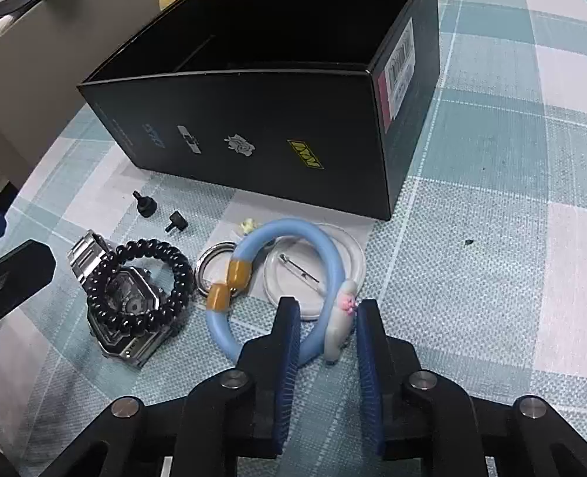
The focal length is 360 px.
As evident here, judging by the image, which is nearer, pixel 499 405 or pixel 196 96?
pixel 499 405

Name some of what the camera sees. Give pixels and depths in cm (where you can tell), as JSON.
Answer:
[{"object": "silver ring", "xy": [214, 270]}, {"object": "round pin badge", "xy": [314, 273], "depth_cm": 14.6}, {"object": "black bead bracelet", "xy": [143, 279]}, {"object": "open black box", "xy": [261, 85], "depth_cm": 11.5}, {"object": "silver watch", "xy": [120, 303], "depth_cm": 15.0}, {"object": "light blue bracelet", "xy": [284, 228]}]

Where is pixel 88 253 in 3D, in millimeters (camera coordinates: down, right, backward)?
(9, -103, -161)

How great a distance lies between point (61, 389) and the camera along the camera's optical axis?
0.150 meters

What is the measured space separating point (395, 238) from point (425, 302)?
0.102 feet

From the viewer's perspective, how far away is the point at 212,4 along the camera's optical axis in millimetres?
215

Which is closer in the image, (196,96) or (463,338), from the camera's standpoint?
(463,338)

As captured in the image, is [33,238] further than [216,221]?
Yes

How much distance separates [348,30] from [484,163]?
0.397 ft

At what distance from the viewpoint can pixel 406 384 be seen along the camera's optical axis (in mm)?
76

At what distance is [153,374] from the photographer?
5.60 inches

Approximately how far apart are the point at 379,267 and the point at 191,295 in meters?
0.084

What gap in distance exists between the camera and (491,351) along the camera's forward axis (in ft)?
0.356

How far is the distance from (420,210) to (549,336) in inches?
2.99

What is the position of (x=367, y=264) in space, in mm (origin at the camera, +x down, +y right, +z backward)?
(11, 30, -142)

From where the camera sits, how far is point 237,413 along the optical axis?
7.4 cm

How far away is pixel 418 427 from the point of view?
66 mm

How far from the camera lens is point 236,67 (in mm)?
255
